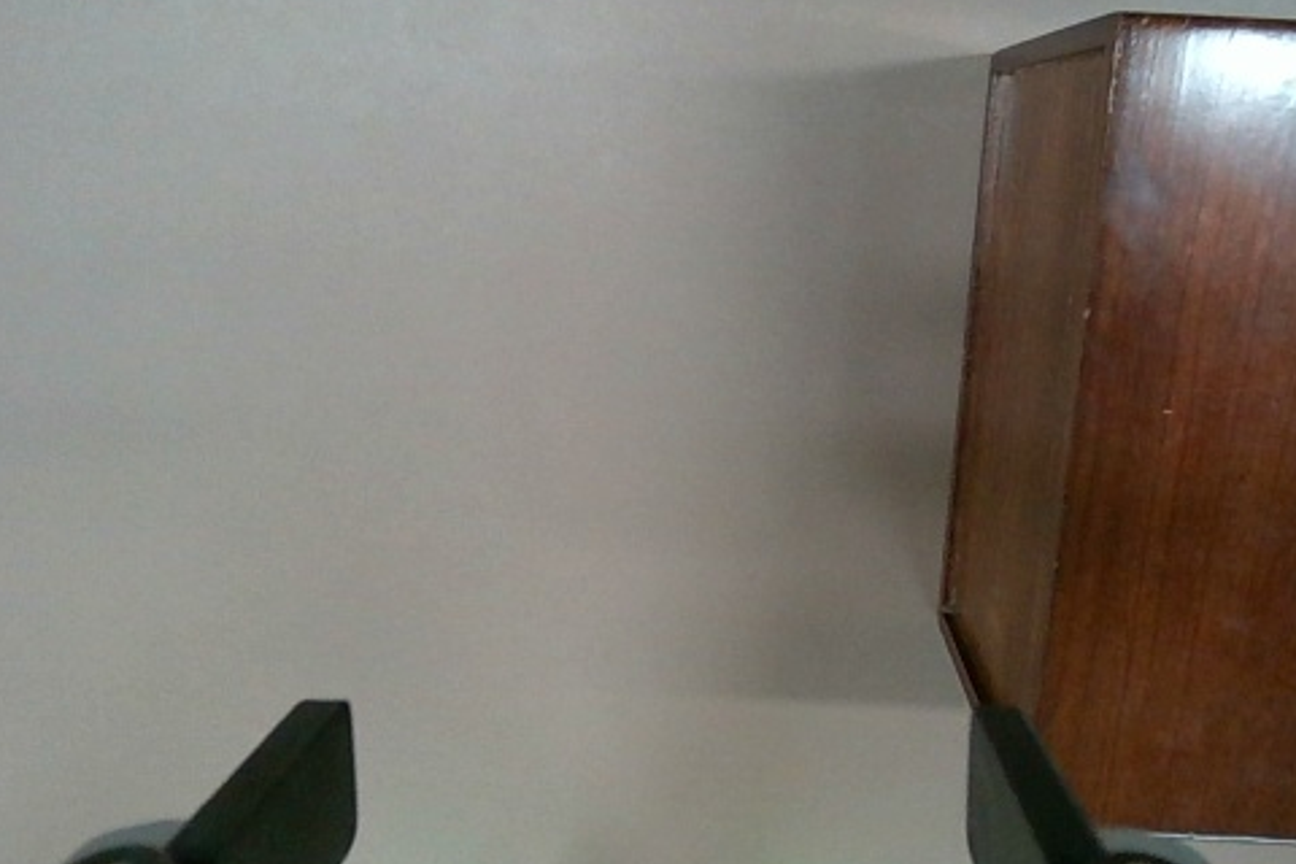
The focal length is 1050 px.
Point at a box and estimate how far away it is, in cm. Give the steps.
Position in the image: (1286, 433)
Edges: (1255, 832), (1295, 26)
Apparent size = √((1295 − 1255)² + (832 − 26)²) = 807 px
Actual size ≈ 33.7 cm
Distance = focal length × actual size ÷ apparent size = 1050 × 33.7 ÷ 807 = 43.8 cm
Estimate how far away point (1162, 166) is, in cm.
39.6
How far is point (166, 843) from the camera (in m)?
0.12
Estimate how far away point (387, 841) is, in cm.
70.5
